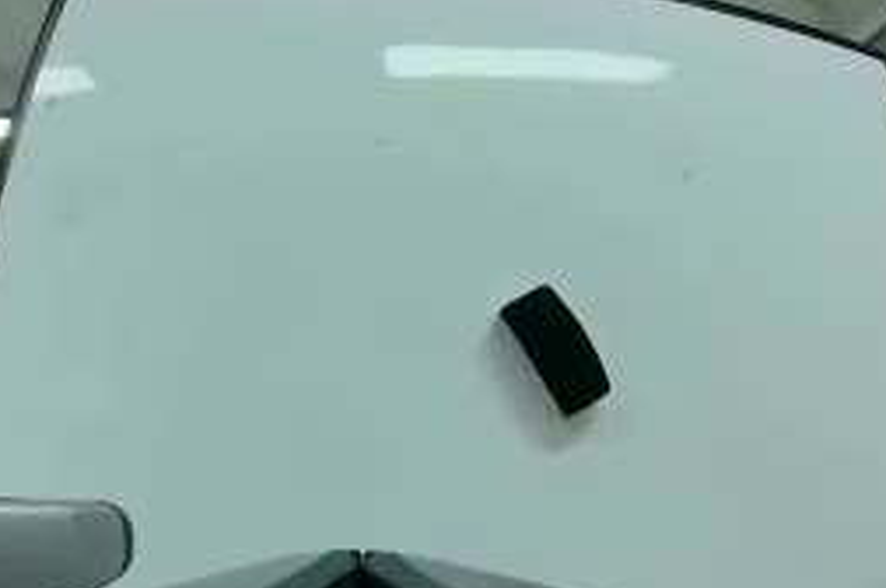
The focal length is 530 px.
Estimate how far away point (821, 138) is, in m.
0.489
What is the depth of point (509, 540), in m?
0.404
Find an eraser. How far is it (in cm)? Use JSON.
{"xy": [558, 351], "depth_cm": 42.0}
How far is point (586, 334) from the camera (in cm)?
41.8
